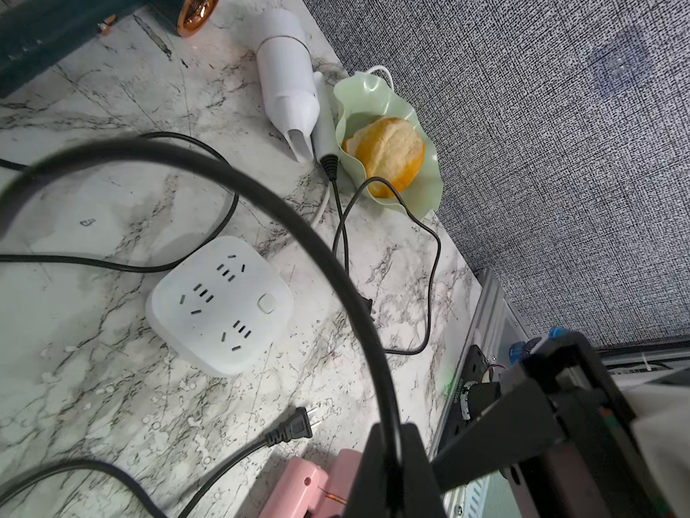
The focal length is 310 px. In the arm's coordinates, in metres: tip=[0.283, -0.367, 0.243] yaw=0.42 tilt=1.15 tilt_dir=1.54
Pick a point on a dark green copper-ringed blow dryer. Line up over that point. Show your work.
Dark green copper-ringed blow dryer: pixel (78, 17)
Where the gripper would land: (179, 439)
Offset right in the picture ≈ -0.156 m
Offset up in the picture ≈ 0.272 m
Picture right, in the arm's axes = (cos(yaw), sin(yaw)) = (cos(0.42), sin(0.42)) = (0.913, 0.408)
Picture up, in the arm's axes = (-sin(yaw), cos(yaw)) = (-0.408, 0.913)
Move = offset right * picture right + offset up * picture up = -0.156 * (0.913, 0.408) + 0.272 * (-0.408, 0.913) = (-0.253, 0.185) m
New position = tip + move = (0.283, -0.367) + (-0.253, 0.185) = (0.030, -0.182) m
Length of the move = sqrt((-0.253)^2 + 0.185^2) = 0.313 m
Lined up already (within 0.02 m)? 0.313 >= 0.02, so no
